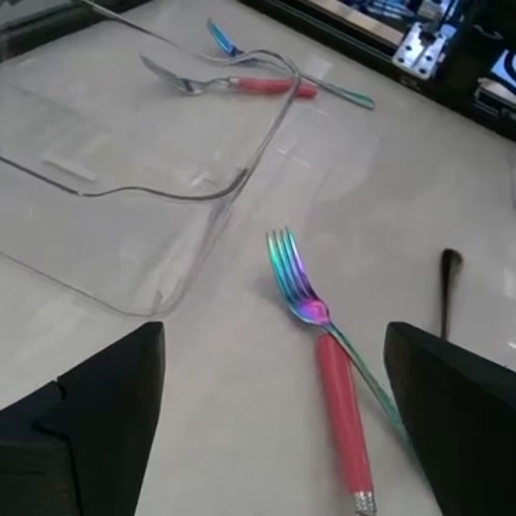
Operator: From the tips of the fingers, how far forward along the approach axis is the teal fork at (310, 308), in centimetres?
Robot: 19.5
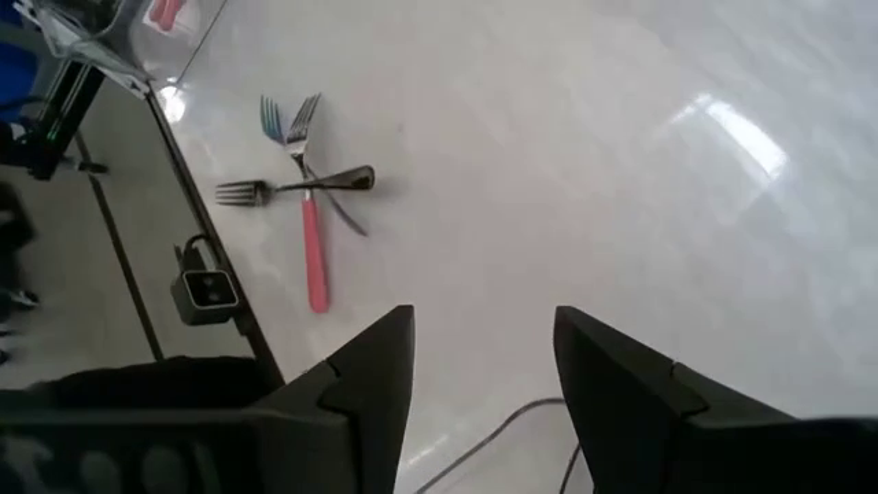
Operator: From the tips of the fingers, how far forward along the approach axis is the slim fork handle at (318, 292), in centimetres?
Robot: 24.8
